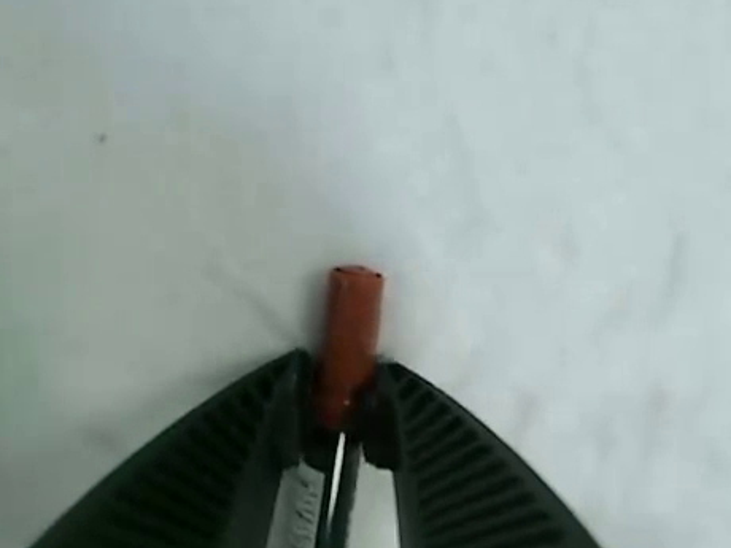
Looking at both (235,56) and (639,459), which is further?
(639,459)

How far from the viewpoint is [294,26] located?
12.3 cm

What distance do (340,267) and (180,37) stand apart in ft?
0.164

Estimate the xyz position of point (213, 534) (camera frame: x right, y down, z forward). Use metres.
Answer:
(-0.019, 0.032, 0.090)

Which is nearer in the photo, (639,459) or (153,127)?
(153,127)

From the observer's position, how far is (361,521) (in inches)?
6.08

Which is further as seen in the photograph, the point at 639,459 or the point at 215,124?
the point at 639,459

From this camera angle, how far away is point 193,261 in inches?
5.02

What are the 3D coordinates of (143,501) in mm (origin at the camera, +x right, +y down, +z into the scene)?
(-29, 30, 95)

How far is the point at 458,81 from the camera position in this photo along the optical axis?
0.428ft

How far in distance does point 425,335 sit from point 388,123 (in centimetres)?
4.3

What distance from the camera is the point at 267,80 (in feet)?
0.405

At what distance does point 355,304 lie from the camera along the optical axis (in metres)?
0.134

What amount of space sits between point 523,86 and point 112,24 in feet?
0.238

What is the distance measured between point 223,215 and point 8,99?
0.130ft

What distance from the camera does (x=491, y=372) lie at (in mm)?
146

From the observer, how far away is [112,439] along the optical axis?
0.135 metres

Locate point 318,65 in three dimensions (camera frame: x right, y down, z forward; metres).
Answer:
(-0.008, -0.037, 0.126)

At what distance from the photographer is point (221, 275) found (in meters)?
0.129

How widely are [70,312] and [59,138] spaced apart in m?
0.031
